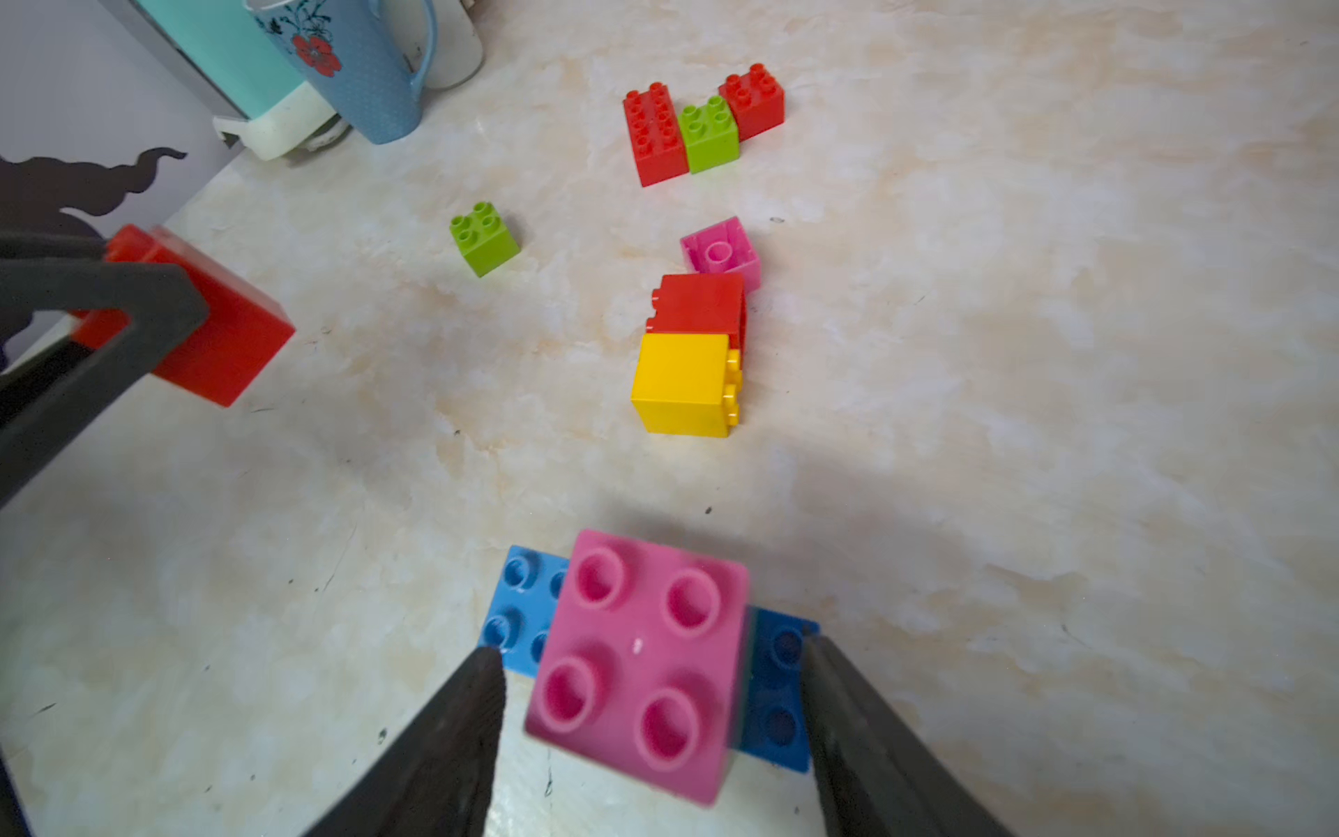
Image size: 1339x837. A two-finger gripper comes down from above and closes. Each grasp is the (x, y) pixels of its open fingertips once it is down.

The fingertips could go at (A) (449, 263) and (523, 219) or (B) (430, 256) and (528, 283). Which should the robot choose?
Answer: A

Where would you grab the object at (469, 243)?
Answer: [[453, 267], [523, 223]]

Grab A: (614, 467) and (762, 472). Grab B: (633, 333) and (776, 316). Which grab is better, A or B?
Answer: B

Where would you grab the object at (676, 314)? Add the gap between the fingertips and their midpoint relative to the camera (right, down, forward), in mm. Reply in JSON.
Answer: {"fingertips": [[634, 364], [769, 367]], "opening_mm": 65, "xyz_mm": [22, -17, 226]}

